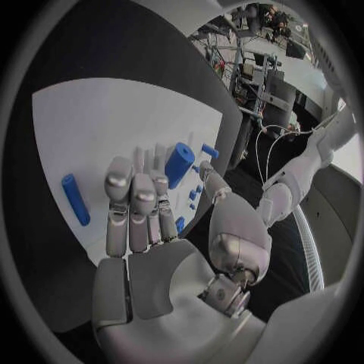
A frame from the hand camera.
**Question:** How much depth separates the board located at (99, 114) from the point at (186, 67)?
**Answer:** Approximately 1.8 inches

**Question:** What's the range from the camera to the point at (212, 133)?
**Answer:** Approximately 10.5 inches

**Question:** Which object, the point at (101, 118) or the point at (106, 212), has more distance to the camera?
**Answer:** The point at (106, 212)

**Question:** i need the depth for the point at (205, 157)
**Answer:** Approximately 11.2 inches

